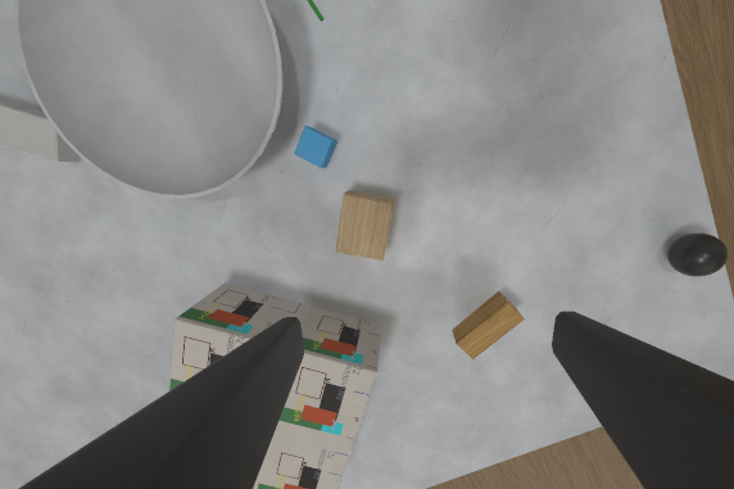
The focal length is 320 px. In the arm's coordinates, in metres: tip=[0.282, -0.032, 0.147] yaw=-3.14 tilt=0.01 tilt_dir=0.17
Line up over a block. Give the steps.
Block: at (365, 225)
Going straight down, the gripper lands at: (410, 227)
Error right in the image ≈ -0.040 m
Error up in the image ≈ 0.011 m
Image right, in the arm's axes = (cos(yaw), sin(yaw)) = (cos(-3.14), sin(-3.14)) = (-1.000, -0.002)
Image up, in the arm's axes = (-sin(yaw), cos(yaw)) = (0.002, -1.000)
Move = error right × image right + error up × image up = -0.040 × (-1.000, -0.002) + 0.011 × (0.002, -1.000) = (0.040, -0.011) m
New position = tip + move = (0.282, -0.032) + (0.040, -0.011) = (0.322, -0.043) m
Distance to move = √(0.040² + (-0.011)²) = 0.041 m
Lined up before the move (within 0.02 m)? 0.041 ≥ 0.02, so no
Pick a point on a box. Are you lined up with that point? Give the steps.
Box: at (313, 398)
Going straight down, the gripper lands at: (410, 227)
Error right in the image ≈ -0.089 m
Error up in the image ≈ -0.134 m
Image right, in the arm's axes = (cos(yaw), sin(yaw)) = (cos(-3.14), sin(-3.14)) = (-1.000, -0.002)
Image up, in the arm's axes = (-sin(yaw), cos(yaw)) = (0.002, -1.000)
Move = error right × image right + error up × image up = -0.089 × (-1.000, -0.002) + (-0.134) × (0.002, -1.000) = (0.089, 0.134) m
New position = tip + move = (0.282, -0.032) + (0.089, 0.134) = (0.371, 0.102) m
Distance to move = √(0.089² + 0.134²) = 0.161 m
Lined up (within 0.02 m)? 0.161 ≥ 0.02, so no
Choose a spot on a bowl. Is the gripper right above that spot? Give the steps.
Bowl: at (152, 64)
Going straight down, the gripper lands at: (410, 227)
Error right in the image ≈ -0.219 m
Error up in the image ≈ 0.148 m
Image right, in the arm's axes = (cos(yaw), sin(yaw)) = (cos(-3.14), sin(-3.14)) = (-1.000, -0.002)
Image up, in the arm's axes = (-sin(yaw), cos(yaw)) = (0.002, -1.000)
Move = error right × image right + error up × image up = -0.219 × (-1.000, -0.002) + 0.148 × (0.002, -1.000) = (0.219, -0.148) m
New position = tip + move = (0.282, -0.032) + (0.219, -0.148) = (0.501, -0.180) m
Distance to move = √(0.219² + (-0.148)²) = 0.264 m
Lined up (within 0.02 m)? 0.264 ≥ 0.02, so no
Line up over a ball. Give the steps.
Ball: at (697, 254)
Going straight down, the gripper lands at: (410, 227)
Error right in the image ≈ 0.247 m
Error up in the image ≈ -0.022 m
Image right, in the arm's axes = (cos(yaw), sin(yaw)) = (cos(-3.14), sin(-3.14)) = (-1.000, -0.002)
Image up, in the arm's axes = (-sin(yaw), cos(yaw)) = (0.002, -1.000)
Move = error right × image right + error up × image up = 0.247 × (-1.000, -0.002) + (-0.022) × (0.002, -1.000) = (-0.247, 0.022) m
New position = tip + move = (0.282, -0.032) + (-0.247, 0.022) = (0.035, -0.010) m
Distance to move = √((-0.247)² + 0.022²) = 0.248 m
Lined up before the move (within 0.02 m)? 0.248 ≥ 0.02, so no
